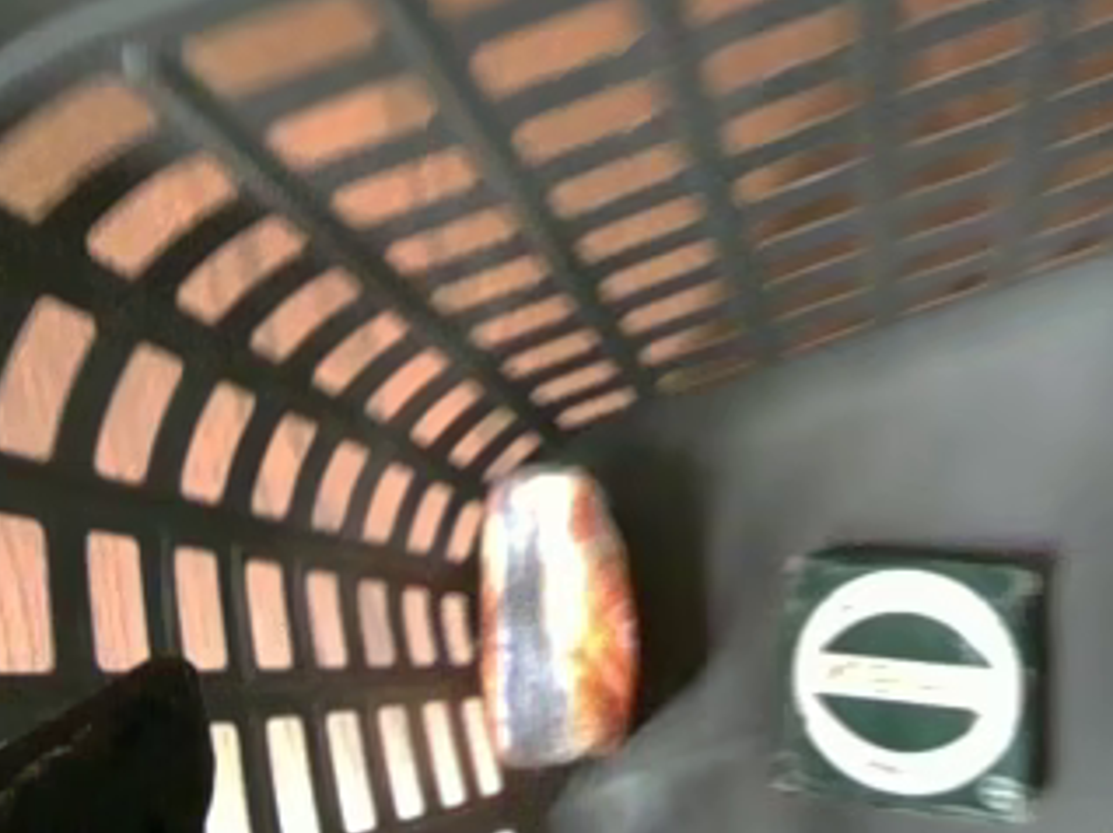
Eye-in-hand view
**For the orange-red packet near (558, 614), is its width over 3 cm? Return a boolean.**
True

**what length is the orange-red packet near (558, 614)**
I'd guess 7 cm.

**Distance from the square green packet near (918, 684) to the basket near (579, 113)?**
Best guess: 18 cm.

